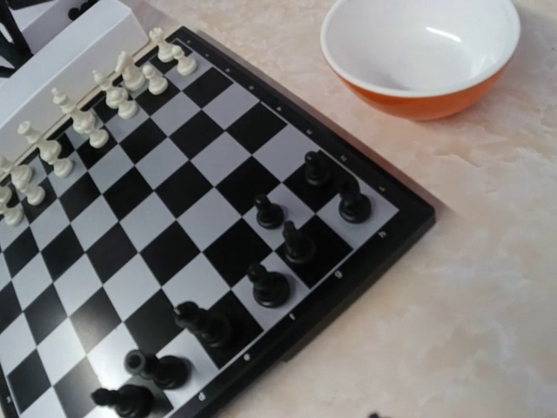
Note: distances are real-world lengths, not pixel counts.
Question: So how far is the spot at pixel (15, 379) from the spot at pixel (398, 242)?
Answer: 254 mm

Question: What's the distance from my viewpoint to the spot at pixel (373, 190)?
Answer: 245 mm

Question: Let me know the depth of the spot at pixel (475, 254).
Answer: 227 mm

